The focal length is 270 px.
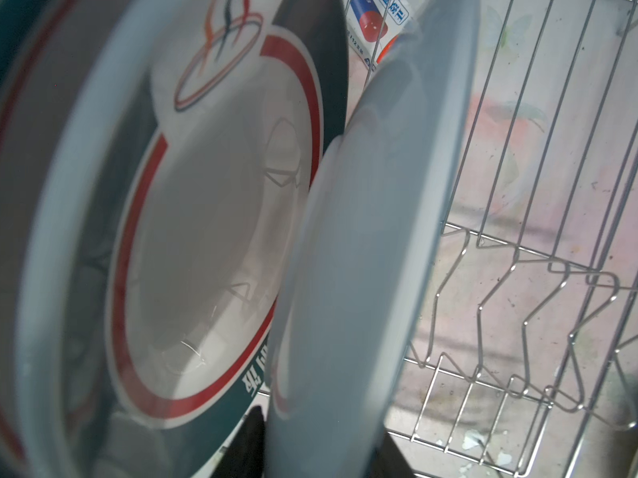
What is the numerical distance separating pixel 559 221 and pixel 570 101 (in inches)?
3.79

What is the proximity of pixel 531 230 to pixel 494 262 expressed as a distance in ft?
0.137

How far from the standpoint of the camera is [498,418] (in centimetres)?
24.6

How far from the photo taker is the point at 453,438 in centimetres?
24.5

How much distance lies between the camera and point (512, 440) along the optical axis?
0.246 m

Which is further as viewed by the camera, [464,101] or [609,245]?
[609,245]

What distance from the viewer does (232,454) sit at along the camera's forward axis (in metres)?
0.066

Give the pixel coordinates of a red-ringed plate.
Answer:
(206, 232)

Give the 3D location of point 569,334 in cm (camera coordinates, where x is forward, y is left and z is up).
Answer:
(24.8, -22.9, -8.2)

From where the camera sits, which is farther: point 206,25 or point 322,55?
point 322,55

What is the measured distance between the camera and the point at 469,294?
246 millimetres

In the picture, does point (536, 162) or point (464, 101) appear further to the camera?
point (536, 162)

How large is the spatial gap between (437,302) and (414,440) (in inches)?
4.86

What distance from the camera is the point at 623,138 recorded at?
0.252 meters

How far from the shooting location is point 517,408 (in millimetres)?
246

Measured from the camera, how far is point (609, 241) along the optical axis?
0.251m

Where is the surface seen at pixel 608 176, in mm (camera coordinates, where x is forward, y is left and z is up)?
(251, -254, 51)

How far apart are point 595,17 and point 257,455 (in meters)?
0.385
